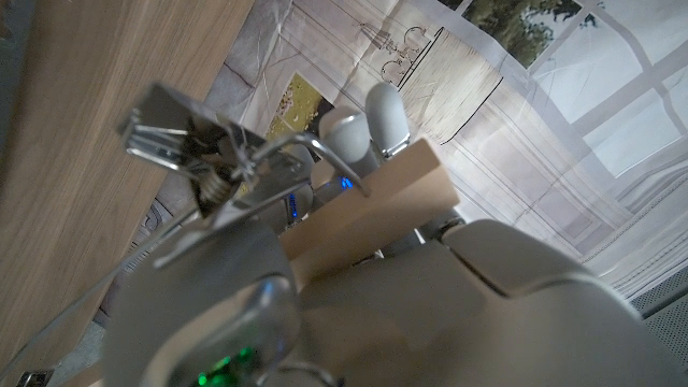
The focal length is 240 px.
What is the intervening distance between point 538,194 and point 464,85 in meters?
0.23

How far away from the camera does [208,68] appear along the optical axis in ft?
1.41

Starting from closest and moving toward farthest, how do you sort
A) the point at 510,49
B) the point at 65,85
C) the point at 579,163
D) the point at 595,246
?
the point at 65,85, the point at 510,49, the point at 579,163, the point at 595,246

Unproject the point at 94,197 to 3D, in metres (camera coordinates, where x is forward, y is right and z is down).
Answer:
(0.408, -0.418, -0.003)

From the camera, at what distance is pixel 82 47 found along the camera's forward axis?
0.26m

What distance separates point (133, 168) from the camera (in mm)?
438

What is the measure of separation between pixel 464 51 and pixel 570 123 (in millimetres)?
190

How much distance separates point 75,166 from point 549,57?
66.6 cm

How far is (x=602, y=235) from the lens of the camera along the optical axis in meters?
0.42

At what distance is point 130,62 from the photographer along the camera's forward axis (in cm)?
31.3

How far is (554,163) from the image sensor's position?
387 mm

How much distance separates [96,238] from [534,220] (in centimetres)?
83.6

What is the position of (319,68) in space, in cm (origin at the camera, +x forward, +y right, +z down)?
(39.4, -3.1, -19.9)

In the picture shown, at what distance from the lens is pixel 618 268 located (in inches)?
16.73

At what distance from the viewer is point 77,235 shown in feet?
1.42

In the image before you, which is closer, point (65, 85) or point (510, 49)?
point (65, 85)

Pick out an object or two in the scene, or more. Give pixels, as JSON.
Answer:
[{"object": "bar", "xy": [376, 210]}, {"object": "metal spring clip", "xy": [205, 152]}]

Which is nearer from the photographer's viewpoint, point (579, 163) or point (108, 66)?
point (108, 66)
